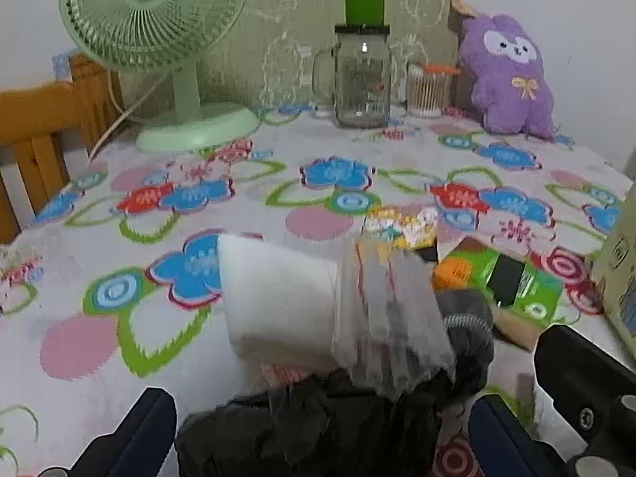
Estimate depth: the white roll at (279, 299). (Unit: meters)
0.168 meters
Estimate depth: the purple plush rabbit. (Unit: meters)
0.501 meters
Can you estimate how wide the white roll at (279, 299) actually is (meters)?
0.046 meters
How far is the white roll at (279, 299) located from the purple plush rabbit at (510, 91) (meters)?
0.515 meters
